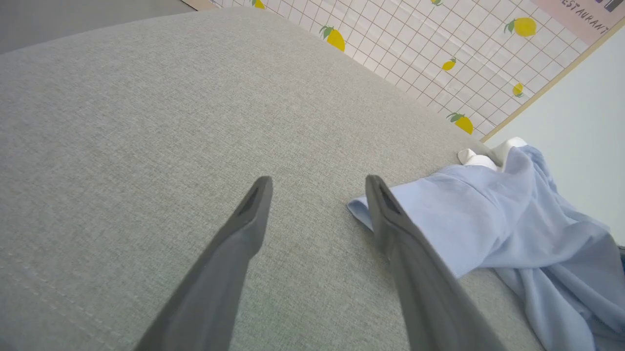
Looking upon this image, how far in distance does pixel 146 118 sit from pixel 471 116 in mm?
1004

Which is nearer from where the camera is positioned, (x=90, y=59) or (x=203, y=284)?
(x=203, y=284)

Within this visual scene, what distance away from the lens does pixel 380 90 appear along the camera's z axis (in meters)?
0.37

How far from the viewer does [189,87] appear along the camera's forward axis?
0.22 m

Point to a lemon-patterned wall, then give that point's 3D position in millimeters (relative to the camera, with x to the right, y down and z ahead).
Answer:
(439, 44), at (424, -407, 781)

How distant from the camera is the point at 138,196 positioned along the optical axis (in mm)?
150

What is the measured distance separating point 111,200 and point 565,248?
1.217 feet

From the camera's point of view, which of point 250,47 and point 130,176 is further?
point 250,47

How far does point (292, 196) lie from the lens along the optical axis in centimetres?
18.7

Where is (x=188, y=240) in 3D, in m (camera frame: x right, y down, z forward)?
(-0.076, 0.046, 0.146)

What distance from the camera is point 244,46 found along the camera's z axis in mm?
300

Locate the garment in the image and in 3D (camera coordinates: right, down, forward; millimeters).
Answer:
(488, 209), at (155, 38, 204)

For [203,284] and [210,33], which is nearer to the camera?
[203,284]

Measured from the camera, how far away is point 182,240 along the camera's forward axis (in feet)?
0.48

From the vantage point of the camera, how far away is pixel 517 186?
0.24 metres

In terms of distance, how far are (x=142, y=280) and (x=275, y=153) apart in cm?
12.4

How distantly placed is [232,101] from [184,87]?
43 millimetres

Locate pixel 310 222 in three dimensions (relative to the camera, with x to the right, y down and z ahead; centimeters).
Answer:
(-0.1, 4.3, 18.0)

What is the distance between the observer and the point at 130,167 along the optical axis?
0.16 metres
